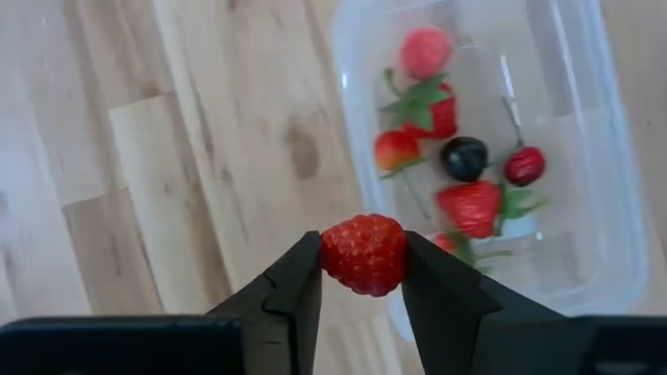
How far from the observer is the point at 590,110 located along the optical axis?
205mm

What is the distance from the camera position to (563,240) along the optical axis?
20.8 cm

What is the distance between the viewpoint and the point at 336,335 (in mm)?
208

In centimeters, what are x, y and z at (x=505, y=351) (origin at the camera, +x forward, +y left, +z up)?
(5.2, -2.6, -2.5)

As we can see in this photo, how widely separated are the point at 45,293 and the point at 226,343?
0.244 meters

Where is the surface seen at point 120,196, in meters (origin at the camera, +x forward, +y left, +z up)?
(0.205, 0.132, -0.004)

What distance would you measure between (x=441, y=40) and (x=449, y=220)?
0.339 ft

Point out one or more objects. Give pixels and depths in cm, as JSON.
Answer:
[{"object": "red strawberry", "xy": [364, 251], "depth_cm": 9.0}]

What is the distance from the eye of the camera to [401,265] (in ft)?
0.309

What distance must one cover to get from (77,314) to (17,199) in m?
0.079

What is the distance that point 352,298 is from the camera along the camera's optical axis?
0.207 meters

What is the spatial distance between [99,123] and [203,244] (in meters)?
0.098

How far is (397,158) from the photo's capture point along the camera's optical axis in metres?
0.195

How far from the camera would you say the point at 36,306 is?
206 millimetres

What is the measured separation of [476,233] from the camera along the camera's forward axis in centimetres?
18.8
